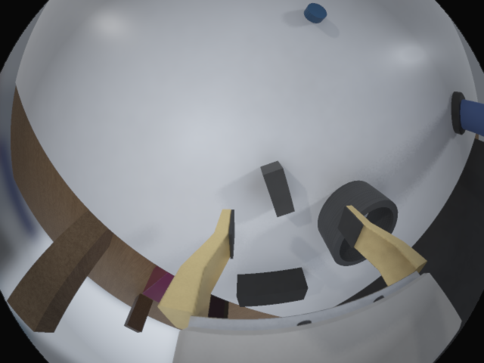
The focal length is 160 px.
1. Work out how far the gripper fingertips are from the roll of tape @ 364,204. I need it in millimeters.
75 mm
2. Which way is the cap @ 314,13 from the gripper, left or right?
right
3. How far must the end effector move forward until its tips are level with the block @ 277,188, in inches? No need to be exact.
1 in
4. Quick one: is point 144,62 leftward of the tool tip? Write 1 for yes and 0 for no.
1
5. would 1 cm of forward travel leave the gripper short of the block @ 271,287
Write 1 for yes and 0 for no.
1
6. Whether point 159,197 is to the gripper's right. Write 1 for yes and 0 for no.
0
